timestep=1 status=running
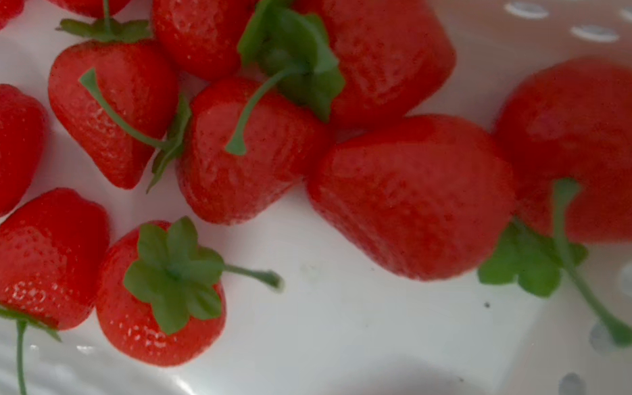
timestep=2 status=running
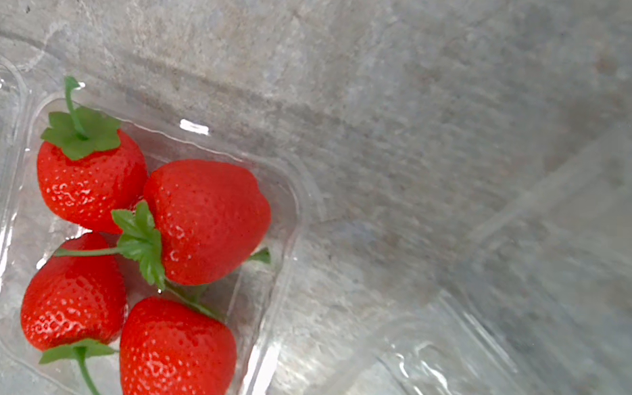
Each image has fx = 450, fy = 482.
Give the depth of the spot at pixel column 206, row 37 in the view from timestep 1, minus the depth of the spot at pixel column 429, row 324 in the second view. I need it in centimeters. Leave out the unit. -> -5.3
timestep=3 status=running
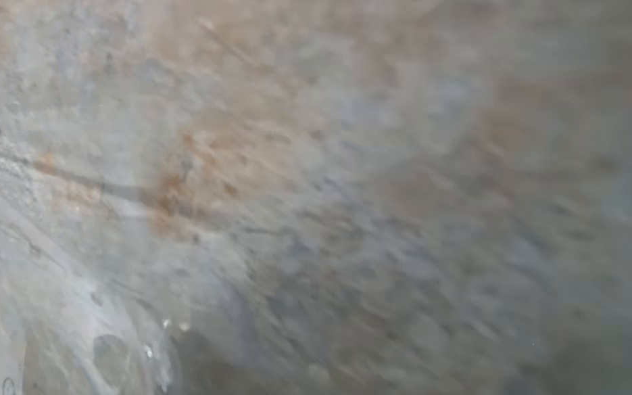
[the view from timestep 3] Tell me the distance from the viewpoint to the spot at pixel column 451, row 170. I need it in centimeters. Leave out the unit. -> 7.0
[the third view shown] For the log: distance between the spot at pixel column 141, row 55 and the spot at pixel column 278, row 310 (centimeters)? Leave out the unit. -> 5.0
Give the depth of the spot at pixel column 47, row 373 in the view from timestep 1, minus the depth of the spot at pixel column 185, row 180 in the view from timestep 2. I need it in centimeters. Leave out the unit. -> 2.2
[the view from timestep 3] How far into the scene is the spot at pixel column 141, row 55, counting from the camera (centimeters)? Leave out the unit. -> 7.8
